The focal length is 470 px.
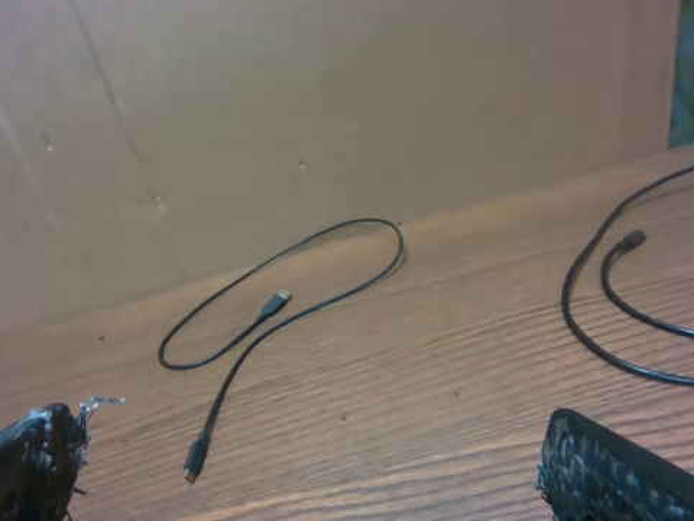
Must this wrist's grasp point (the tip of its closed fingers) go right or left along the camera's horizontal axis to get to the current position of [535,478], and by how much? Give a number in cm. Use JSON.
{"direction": "right", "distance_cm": 11.4}

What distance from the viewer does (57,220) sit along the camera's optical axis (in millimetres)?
591

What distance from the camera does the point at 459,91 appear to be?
0.578 m

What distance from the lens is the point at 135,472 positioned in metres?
0.347

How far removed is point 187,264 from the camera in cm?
63.5

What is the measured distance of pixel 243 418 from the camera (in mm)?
374

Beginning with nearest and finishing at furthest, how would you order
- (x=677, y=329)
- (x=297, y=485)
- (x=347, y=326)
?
(x=297, y=485) < (x=677, y=329) < (x=347, y=326)

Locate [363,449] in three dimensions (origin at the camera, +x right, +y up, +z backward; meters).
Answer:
(0.011, -0.129, -0.321)

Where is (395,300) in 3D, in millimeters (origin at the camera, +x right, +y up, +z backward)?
(48, -40, -476)

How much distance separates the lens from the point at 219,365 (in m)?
0.448

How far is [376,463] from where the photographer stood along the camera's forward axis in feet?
1.010

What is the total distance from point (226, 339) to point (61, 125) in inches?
13.23

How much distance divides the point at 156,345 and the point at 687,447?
467mm

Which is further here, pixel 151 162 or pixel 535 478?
pixel 151 162

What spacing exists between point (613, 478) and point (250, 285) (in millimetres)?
533

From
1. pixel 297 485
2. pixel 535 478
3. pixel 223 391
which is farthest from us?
pixel 223 391

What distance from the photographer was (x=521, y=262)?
48.1cm

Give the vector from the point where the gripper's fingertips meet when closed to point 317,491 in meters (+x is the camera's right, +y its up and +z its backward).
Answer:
(-0.013, -0.113, -0.204)

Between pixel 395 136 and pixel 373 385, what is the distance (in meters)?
0.338

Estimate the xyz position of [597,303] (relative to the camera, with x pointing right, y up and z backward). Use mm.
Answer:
(207, -35, -399)

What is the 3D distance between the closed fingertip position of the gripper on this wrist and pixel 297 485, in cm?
24.1

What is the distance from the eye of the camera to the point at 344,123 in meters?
0.580

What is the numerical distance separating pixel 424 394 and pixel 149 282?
0.445 metres

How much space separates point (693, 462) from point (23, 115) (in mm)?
695

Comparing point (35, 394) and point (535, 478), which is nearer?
point (535, 478)

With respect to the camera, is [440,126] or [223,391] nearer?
[223,391]

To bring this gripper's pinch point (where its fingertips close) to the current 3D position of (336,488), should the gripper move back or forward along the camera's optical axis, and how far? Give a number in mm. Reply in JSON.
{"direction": "forward", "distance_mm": 203}
